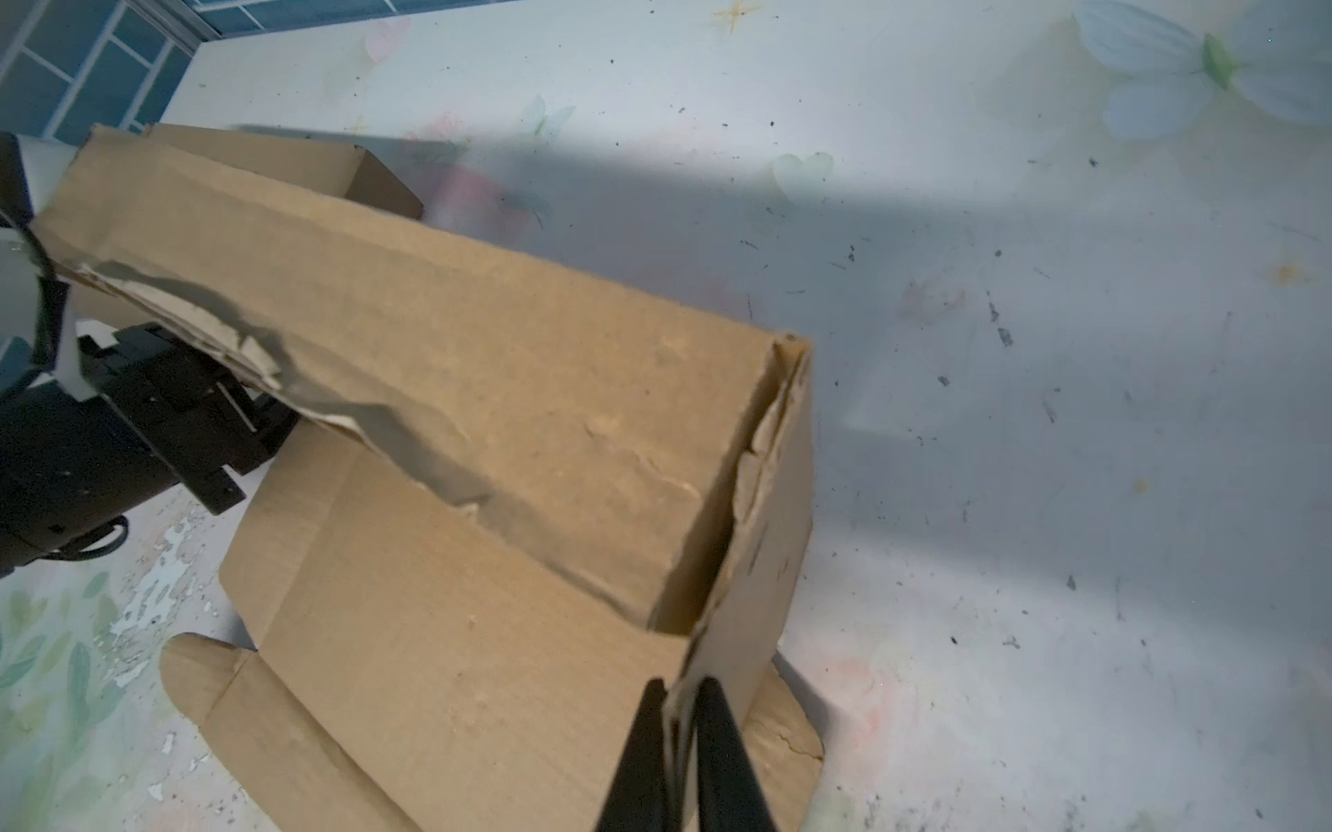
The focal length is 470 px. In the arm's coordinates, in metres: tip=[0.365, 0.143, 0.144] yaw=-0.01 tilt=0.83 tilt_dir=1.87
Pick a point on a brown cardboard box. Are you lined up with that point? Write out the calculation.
Brown cardboard box: at (599, 420)
Where the gripper would land if it went straight down: (763, 645)
Error right in the picture ≈ -0.010 m
Error up in the picture ≈ 0.051 m
Picture right, in the arm's axes = (cos(yaw), sin(yaw)) = (cos(-0.01), sin(-0.01)) = (1.000, -0.010)
Picture up, in the arm's axes = (-sin(yaw), cos(yaw)) = (0.010, 1.000)
Move = error right × picture right + error up × picture up = -0.010 × (1.000, -0.010) + 0.051 × (0.010, 1.000) = (-0.009, 0.051) m
Target = tip + move = (0.365, 0.143) + (-0.009, 0.051) = (0.356, 0.194) m
Length of the move = √((-0.009)² + 0.051²) = 0.052 m
Lined up (within 0.02 m)? 0.052 ≥ 0.02, so no
